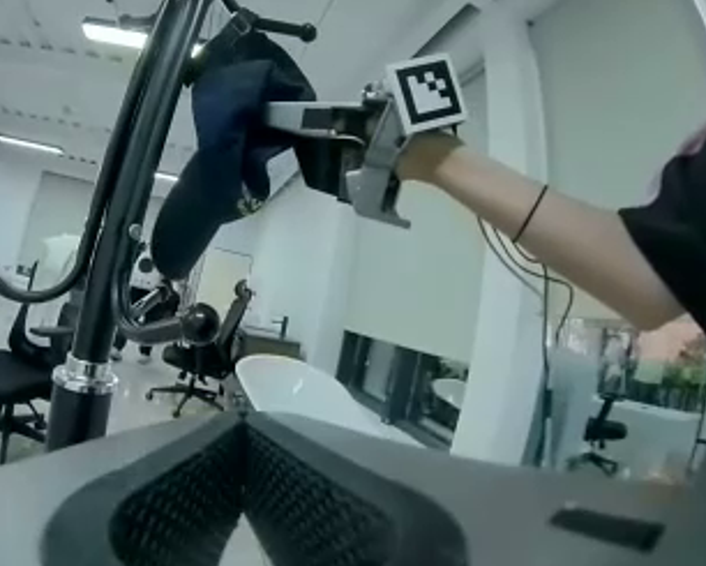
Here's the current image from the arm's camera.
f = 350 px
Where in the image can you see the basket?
This photo doesn't show any basket.
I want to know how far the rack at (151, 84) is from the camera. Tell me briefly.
Roughly 0.23 meters from the viewpoint.
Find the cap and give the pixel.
(229, 118)
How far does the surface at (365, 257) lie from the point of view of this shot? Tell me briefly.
I'd say 2.97 meters.
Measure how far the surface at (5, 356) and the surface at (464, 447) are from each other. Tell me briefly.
2.23 meters or so.
